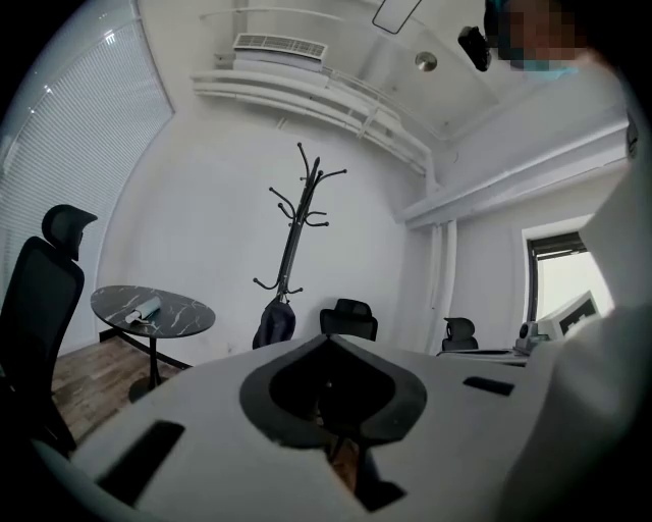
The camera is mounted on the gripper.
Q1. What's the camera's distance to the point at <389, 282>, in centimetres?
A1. 157.7

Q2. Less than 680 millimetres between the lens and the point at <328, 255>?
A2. no

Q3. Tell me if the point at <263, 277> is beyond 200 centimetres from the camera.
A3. no

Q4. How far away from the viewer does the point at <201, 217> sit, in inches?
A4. 43.8

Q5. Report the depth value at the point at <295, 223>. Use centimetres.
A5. 68.0

